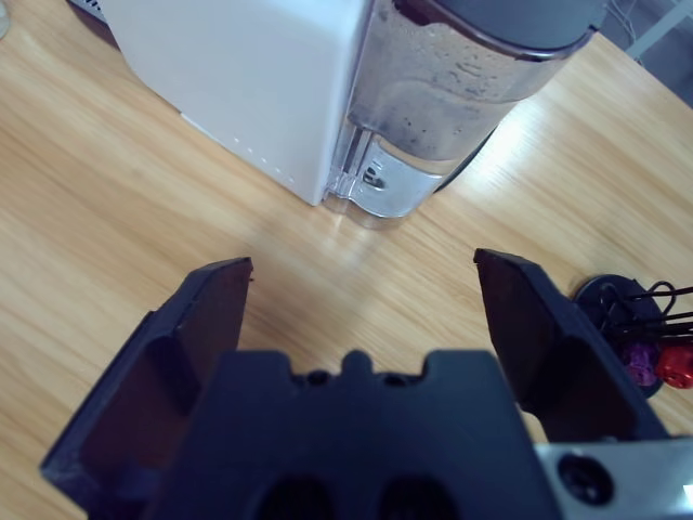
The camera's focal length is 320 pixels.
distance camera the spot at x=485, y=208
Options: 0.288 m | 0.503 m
0.288 m
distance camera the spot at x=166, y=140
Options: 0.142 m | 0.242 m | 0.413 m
0.242 m
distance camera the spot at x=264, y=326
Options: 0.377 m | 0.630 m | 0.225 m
0.225 m
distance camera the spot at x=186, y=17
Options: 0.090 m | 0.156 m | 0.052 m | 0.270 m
0.156 m
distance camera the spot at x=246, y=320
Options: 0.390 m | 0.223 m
0.223 m
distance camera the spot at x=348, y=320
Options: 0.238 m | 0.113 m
0.238 m
